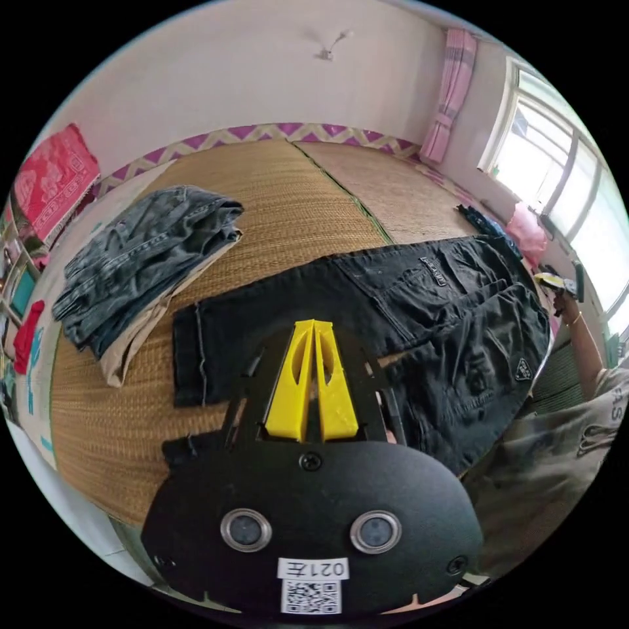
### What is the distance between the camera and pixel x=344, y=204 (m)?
Its depth is about 0.564 metres.

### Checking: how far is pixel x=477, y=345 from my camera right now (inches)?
Its depth is about 13.2 inches.

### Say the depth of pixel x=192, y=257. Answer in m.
Pixel x=192, y=257 sits about 0.295 metres away.

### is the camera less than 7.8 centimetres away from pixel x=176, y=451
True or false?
False

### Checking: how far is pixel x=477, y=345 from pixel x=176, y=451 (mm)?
~625 millimetres

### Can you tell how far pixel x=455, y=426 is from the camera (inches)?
About 9.7 inches from the camera.

